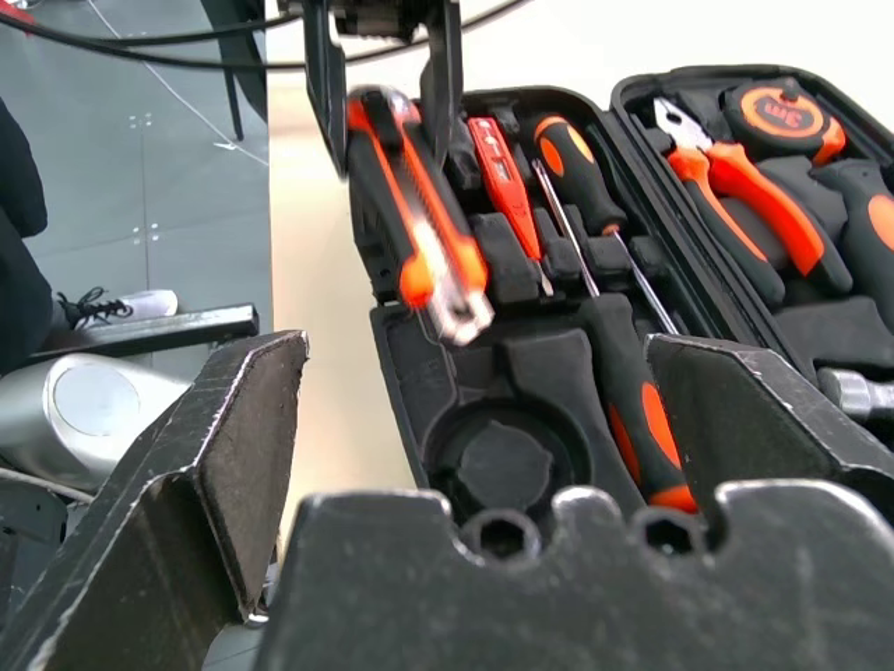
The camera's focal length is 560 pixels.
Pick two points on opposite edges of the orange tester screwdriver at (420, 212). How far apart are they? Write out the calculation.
Actual span ~ 3.2 cm
Endpoints: (384, 229), (454, 198)
Apparent span = sqrt((454 - 384)**2 + (229 - 198)**2) = 77 px
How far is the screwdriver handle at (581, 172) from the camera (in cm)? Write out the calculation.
Actual span ~ 2.3 cm
Endpoints: (556, 187), (596, 165)
Apparent span = sqrt((596 - 556)**2 + (187 - 165)**2) = 46 px
Depth = focal length * actual span / apparent span = 560 * 2.3 / 46 = 28.0 cm
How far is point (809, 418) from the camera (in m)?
0.062
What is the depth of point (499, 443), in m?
0.201
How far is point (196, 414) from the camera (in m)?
0.063
